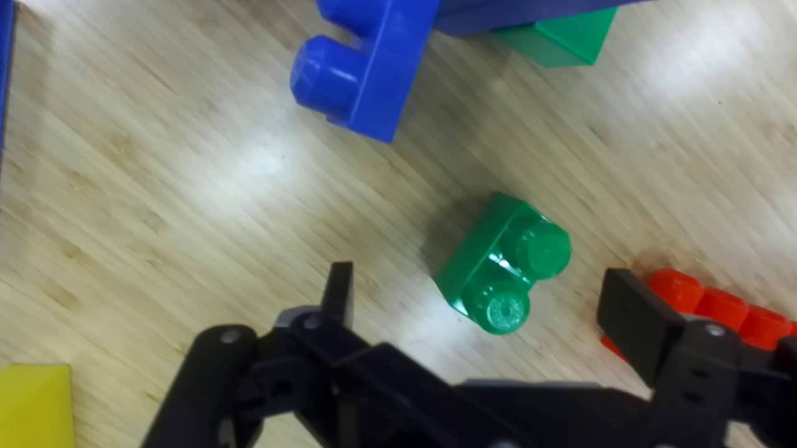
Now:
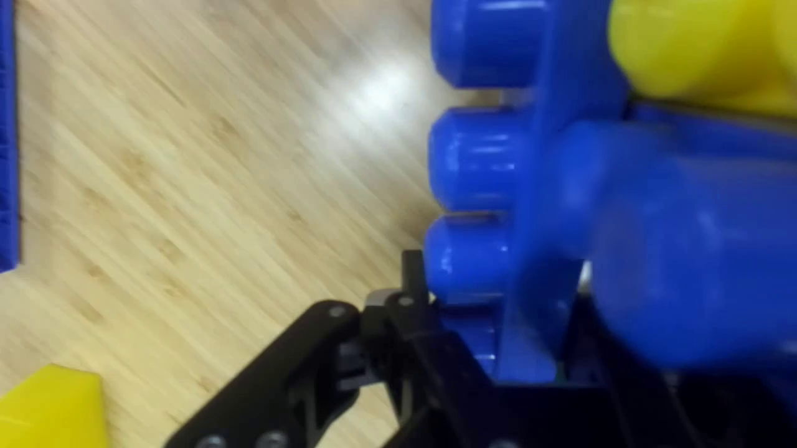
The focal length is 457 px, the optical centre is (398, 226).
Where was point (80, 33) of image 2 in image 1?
[78, 35]
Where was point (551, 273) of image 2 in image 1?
moved
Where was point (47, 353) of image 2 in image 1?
[8, 352]
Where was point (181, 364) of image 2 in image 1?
[161, 335]
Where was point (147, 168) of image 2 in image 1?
[135, 148]
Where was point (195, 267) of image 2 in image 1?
[178, 235]
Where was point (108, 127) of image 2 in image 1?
[99, 114]
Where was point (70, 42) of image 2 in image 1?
[67, 43]
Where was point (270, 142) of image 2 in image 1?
[249, 117]
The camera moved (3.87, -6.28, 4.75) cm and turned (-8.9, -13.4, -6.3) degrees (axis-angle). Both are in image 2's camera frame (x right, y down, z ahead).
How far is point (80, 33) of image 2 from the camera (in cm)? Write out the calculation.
Match in image 1: (78, 35)
Lens distortion: small
Without the rotation = (78, 35) rotated by (8.9, 13.4, 6.3) degrees = (223, -53)
Parallax in x = 223 - 80 = 143 px
Pixels from centre = 223 - 398 = -175 px
Depth = (focal length · move right - pixels from centre · move ahead) / parallax = (457 · 3.87 - (-175) · 4.75) / 143 = (1768.59 - (-831.25)) / 143 = 2599.84 / 143 = 18.2 cm
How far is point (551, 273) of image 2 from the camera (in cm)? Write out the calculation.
Match in image 1: it moved, so can't triangulate
Depth ≈ 11.4 cm
